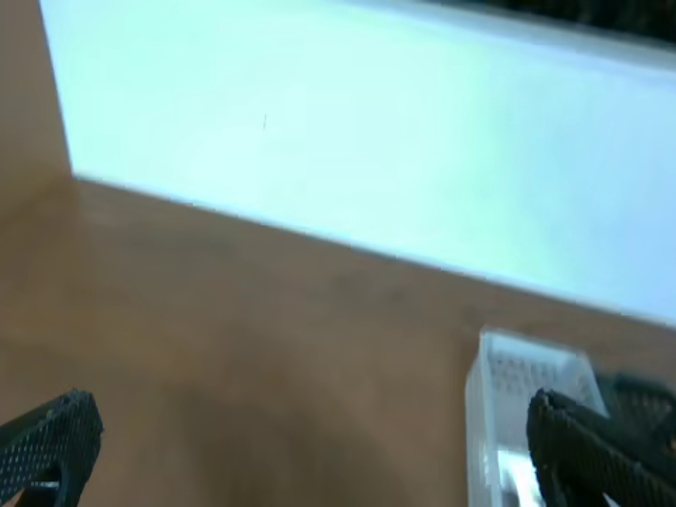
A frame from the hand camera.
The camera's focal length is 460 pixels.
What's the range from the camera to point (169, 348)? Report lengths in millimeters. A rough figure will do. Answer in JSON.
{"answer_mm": 551}
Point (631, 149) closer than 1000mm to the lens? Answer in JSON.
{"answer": true}
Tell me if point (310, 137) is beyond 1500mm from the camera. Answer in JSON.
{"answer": false}
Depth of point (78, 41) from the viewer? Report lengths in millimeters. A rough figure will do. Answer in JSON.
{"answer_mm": 652}
